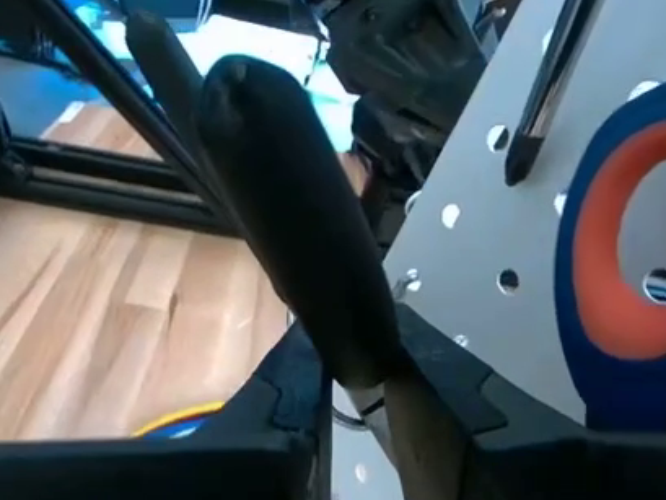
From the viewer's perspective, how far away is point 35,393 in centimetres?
32.5

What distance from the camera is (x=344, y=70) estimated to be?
0.690 ft

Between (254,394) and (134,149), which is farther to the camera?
(134,149)

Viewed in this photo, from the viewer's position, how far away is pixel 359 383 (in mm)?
85

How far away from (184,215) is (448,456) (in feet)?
1.395

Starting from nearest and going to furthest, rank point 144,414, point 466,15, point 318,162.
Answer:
1. point 318,162
2. point 466,15
3. point 144,414

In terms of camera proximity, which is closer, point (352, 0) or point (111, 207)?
point (352, 0)

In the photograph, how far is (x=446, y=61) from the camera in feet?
0.607

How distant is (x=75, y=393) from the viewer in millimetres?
331

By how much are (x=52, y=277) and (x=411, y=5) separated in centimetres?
33.6

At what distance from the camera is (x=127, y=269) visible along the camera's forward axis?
415 millimetres

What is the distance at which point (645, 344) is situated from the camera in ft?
0.318

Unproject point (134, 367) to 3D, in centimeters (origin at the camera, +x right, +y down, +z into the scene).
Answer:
(-13.6, 8.0, 35.4)

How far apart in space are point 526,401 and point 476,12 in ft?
0.542

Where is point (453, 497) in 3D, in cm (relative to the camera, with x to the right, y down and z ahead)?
(1.4, 2.9, 6.4)

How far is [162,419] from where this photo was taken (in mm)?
330

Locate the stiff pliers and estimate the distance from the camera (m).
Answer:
[285,223], 0.061 m

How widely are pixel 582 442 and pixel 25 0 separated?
0.421m
